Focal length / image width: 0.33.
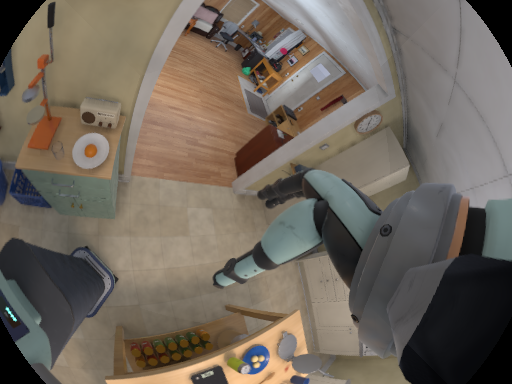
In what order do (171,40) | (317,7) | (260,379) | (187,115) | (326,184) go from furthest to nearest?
(187,115)
(317,7)
(260,379)
(171,40)
(326,184)

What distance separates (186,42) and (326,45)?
3382 millimetres

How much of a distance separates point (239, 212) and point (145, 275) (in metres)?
1.34

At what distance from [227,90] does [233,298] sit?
3660 millimetres

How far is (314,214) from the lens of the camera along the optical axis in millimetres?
75

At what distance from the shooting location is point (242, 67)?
13.703 feet

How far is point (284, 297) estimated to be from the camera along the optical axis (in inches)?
81.65

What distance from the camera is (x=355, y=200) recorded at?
0.07 metres

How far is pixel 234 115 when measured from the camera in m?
2.94

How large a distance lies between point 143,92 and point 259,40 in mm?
6065

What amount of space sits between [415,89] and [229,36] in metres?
5.49

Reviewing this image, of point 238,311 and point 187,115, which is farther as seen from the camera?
point 187,115

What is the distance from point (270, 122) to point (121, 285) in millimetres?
3745

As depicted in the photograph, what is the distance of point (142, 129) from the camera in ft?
5.29

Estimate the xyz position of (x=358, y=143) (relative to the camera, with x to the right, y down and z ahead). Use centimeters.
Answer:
(108.0, -51.1, 153.6)

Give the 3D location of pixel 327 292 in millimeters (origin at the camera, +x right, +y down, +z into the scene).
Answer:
(1029, 1446, 2026)

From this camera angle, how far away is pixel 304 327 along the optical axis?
2.06m

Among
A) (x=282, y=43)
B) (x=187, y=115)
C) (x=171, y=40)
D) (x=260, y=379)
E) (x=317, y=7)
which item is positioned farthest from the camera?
(x=282, y=43)

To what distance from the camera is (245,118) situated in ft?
10.31

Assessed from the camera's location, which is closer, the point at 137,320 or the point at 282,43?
the point at 137,320

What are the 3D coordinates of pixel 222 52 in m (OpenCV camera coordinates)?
(-1.018, -4.240, 3.936)

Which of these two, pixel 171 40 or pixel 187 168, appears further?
pixel 187 168

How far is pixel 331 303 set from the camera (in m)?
1.94
